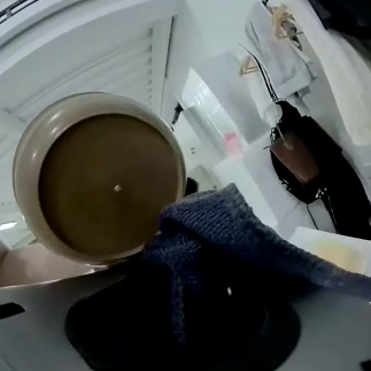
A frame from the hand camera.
Which object lies further away from the lens, point (176, 45) or the dark blue knitted cloth seen at (236, 250)? Reply in plain English.

I think point (176, 45).

What is the direct line distance between the dark blue knitted cloth seen at (236, 250) and point (176, 45)? Reply in plain English.

Approximately 82.0 in.

distance from camera to point (292, 212)? Reply in plain English.

The depth is 39.5 in.

I want the one farther from the camera, point (262, 167) or point (289, 135). Reply in plain English.

Point (262, 167) lies farther out.

Guess how far point (216, 61) is from the lens. Reply in plain English.

Looks like 40.3 in.

